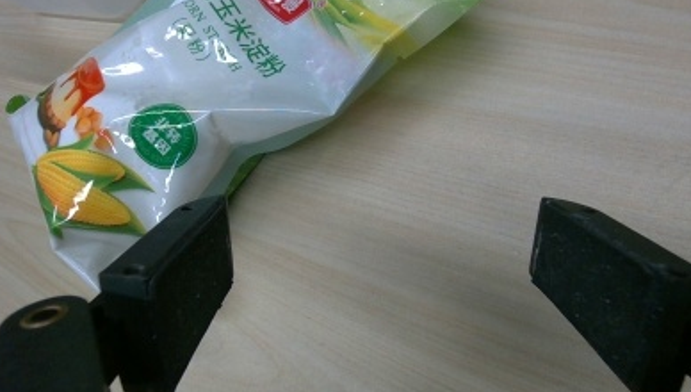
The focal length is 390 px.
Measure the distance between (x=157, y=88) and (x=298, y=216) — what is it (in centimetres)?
7.8

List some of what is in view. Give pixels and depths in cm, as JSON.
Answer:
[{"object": "bag", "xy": [203, 104], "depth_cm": 14.9}]

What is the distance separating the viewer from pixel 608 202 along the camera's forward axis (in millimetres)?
134

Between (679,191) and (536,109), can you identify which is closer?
(679,191)

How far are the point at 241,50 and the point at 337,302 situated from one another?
114 millimetres

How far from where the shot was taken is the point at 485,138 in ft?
0.509

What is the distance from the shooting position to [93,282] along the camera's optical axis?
0.149 meters

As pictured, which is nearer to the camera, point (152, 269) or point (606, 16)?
point (152, 269)

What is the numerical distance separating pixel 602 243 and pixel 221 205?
0.266 ft

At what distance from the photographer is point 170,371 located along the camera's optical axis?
0.069 meters

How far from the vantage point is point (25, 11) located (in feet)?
1.006

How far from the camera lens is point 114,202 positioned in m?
0.146

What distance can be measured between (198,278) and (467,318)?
98mm

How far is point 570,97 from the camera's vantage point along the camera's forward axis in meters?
0.149

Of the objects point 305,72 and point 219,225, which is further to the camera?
point 305,72

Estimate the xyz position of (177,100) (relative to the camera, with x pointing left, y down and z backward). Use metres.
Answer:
(0.066, -0.037, -0.150)

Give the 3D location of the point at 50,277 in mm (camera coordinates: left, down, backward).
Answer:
(162, 45, -211)

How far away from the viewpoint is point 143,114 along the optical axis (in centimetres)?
14.5
